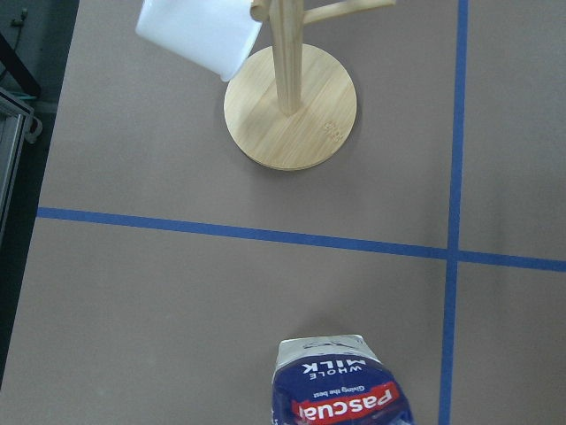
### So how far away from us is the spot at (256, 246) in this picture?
The photo places the spot at (256, 246) at a depth of 0.382 metres.

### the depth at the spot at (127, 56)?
The estimated depth of the spot at (127, 56) from the camera is 0.418 metres.

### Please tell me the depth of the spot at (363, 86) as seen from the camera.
The camera is separated from the spot at (363, 86) by 0.404 metres.

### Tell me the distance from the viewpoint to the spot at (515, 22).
The spot at (515, 22) is at a depth of 0.409 metres.

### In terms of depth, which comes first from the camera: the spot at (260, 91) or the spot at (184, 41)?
When the spot at (260, 91) and the spot at (184, 41) are compared by distance to the camera, the closer is the spot at (184, 41).

